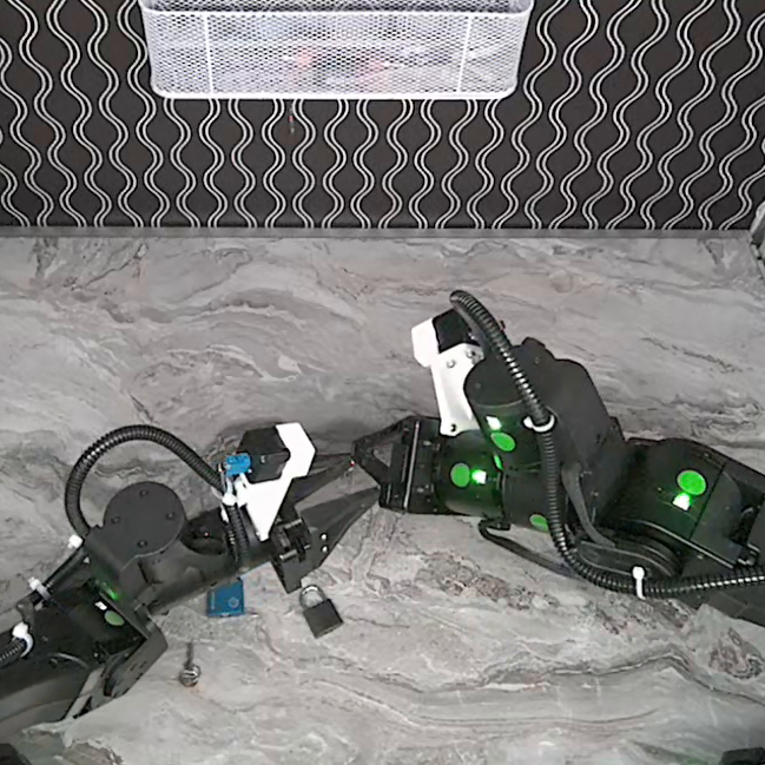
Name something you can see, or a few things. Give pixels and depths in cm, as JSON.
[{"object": "white wire mesh basket", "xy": [409, 32], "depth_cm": 96.2}]
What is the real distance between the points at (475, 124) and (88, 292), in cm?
54.8
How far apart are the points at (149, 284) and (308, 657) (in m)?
0.530
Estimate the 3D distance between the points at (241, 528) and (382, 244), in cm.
62.0
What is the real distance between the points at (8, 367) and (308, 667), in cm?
51.6
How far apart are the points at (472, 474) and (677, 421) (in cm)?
57.0
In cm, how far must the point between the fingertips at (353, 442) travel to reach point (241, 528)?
10.9
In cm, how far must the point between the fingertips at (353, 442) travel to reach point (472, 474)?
13.5
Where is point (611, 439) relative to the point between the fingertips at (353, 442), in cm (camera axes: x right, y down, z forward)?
14.2, -2.5, -17.5
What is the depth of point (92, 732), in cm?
82.2
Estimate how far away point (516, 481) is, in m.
0.524
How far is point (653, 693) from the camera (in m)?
0.847
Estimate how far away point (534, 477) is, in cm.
51.4
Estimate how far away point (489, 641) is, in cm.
87.7
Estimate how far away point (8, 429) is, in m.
1.028
